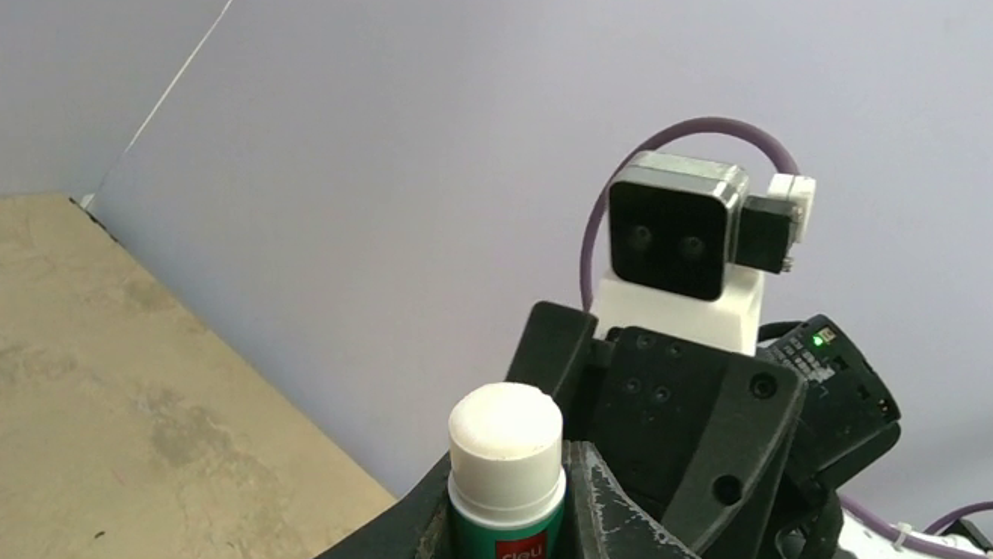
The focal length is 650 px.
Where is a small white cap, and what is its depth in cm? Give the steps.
Pixel: (504, 422)
Edge pixels: (505, 382), (505, 521)
Apparent span = 521 - 382 = 139 px
Physical span ≈ 2.2 cm
Distance = focal length · physical span / apparent span = 650 · 2.2 / 139 = 10.3 cm
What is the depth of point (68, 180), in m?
0.69
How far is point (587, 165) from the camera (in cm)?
67.2
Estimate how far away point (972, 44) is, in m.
0.59
